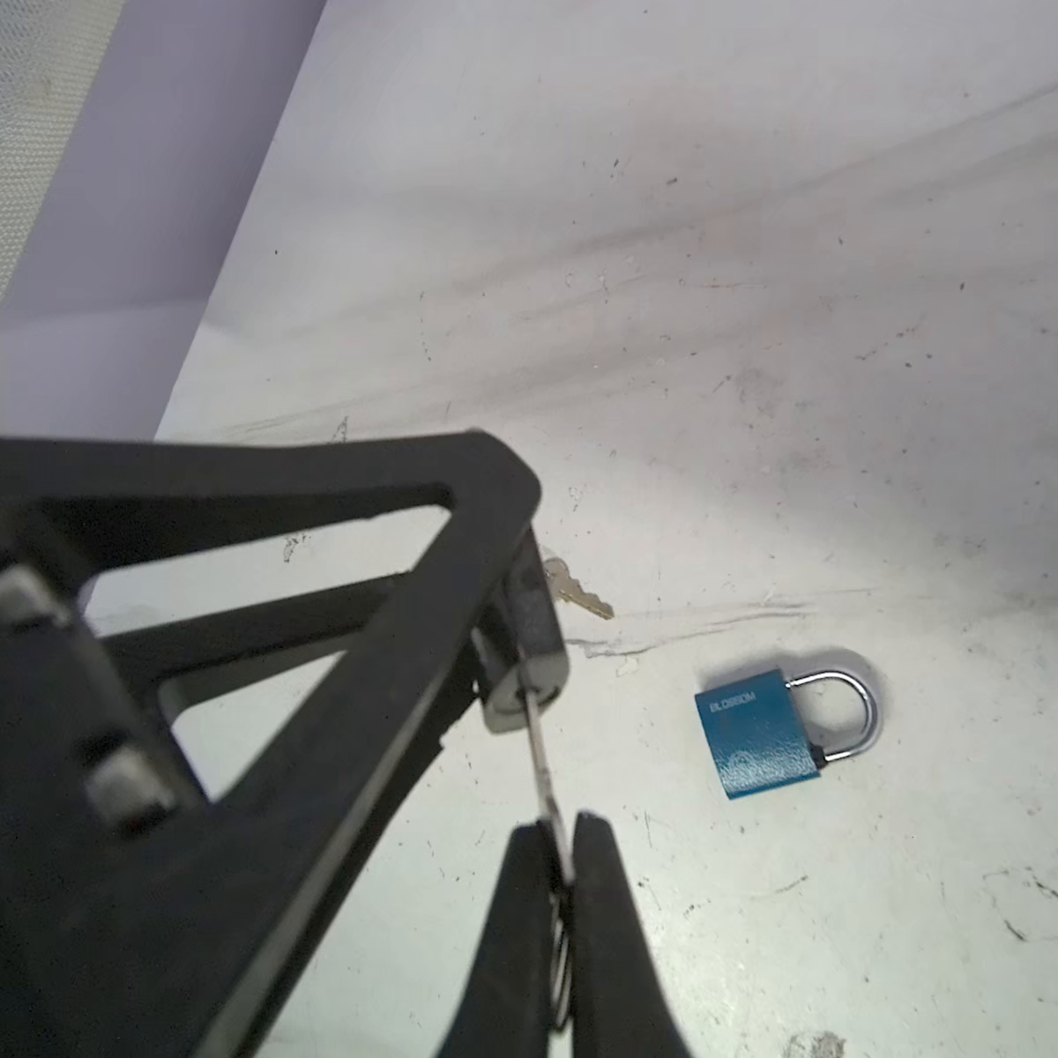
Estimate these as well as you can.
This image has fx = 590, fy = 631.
After mirroring the image horizontally, which of the two has the larger x coordinate, the key at column 596, row 604 or the blue padlock?
the key
If the key at column 596, row 604 were in the middle of the frame, which direction, right or left, would the camera turn to put the blue padlock there instead?
right
